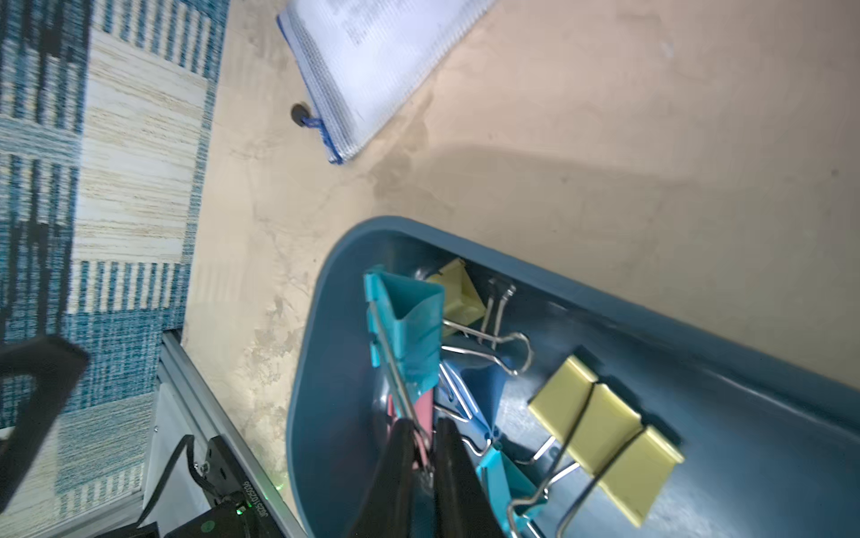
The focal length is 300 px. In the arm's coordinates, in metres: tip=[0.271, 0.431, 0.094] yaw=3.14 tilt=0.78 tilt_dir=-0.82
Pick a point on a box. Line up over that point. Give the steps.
Box: pixel (698, 336)
Going straight down, the gripper lands at: (510, 379)
Gap right in the image: about 0.067 m
Gap up in the image: about 0.034 m
Image right, in the arm's axes = (cos(yaw), sin(yaw)) = (cos(3.14), sin(3.14)) = (-1.000, 0.002)
Image up, in the arm's axes = (-sin(yaw), cos(yaw)) = (-0.002, -1.000)
Move = gap right * image right + gap up * image up = 0.067 * (-1.000, 0.002) + 0.034 * (-0.002, -1.000) = (-0.067, -0.034) m
Target = tip + move = (0.271, 0.431) + (-0.067, -0.034) = (0.204, 0.397) m
Length of the move = sqrt((-0.067)^2 + (-0.034)^2) = 0.075 m
Lined up before moving (within 0.02 m)? 0.075 >= 0.02, so no
